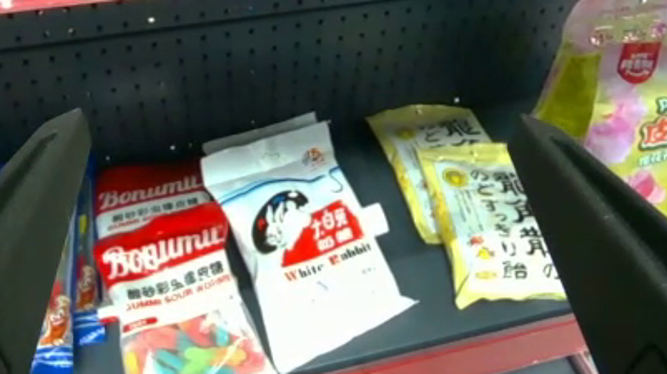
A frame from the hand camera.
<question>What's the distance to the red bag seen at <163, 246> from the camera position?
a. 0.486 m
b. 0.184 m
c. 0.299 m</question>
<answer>a. 0.486 m</answer>
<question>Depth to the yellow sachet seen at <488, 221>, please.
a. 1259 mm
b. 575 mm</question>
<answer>b. 575 mm</answer>
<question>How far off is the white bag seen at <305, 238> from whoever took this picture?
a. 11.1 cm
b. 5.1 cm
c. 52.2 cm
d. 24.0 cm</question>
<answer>c. 52.2 cm</answer>
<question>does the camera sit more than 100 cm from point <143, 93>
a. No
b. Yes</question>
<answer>a. No</answer>
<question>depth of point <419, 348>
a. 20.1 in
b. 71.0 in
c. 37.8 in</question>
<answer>a. 20.1 in</answer>
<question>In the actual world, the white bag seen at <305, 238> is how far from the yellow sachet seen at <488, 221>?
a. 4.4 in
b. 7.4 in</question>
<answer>b. 7.4 in</answer>
